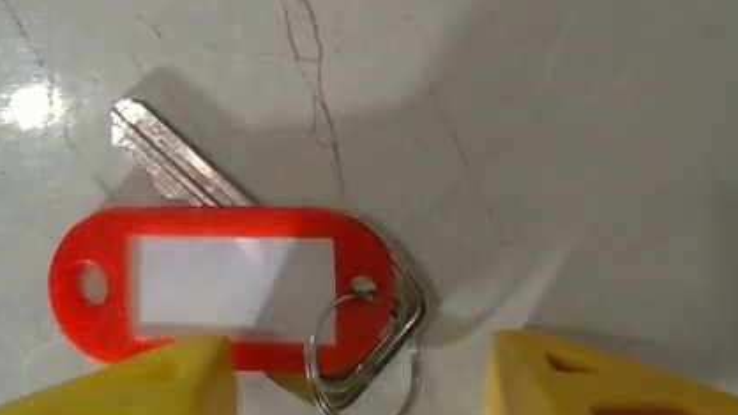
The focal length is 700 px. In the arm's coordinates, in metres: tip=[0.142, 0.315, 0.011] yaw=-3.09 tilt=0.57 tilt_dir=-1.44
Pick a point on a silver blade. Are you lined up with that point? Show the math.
Silver blade: pixel (170, 150)
Spot straight below the gripper: (361, 371)
Gap right in the picture ≈ -0.027 m
Gap up in the picture ≈ 0.030 m
Picture right, in the arm's axes = (cos(yaw), sin(yaw)) = (cos(-3.09), sin(-3.09)) = (-0.999, -0.052)
Picture up, in the arm's axes = (-sin(yaw), cos(yaw)) = (0.052, -0.999)
Move = gap right * picture right + gap up * picture up = -0.027 * (-0.999, -0.052) + 0.030 * (0.052, -0.999) = (0.029, -0.029) m
Goal = tip + move = (0.142, 0.315) + (0.029, -0.029) = (0.171, 0.286) m
Distance to move = sqrt(0.029^2 + (-0.029)^2) = 0.041 m
Lined up (within 0.02 m)? 0.041 >= 0.02, so no
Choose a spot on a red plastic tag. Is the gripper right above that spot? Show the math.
Red plastic tag: pixel (218, 286)
Spot straight below the gripper: (361, 371)
Gap right in the picture ≈ -0.020 m
Gap up in the picture ≈ 0.011 m
Picture right, in the arm's axes = (cos(yaw), sin(yaw)) = (cos(-3.09), sin(-3.09)) = (-0.999, -0.052)
Picture up, in the arm's axes = (-sin(yaw), cos(yaw)) = (0.052, -0.999)
Move = gap right * picture right + gap up * picture up = -0.020 * (-0.999, -0.052) + 0.011 * (0.052, -0.999) = (0.021, -0.010) m
Goal = tip + move = (0.142, 0.315) + (0.021, -0.010) = (0.163, 0.305) m
Distance to move = sqrt(0.021^2 + (-0.010)^2) = 0.023 m
Lined up (within 0.02 m)? 0.023 >= 0.02, so no
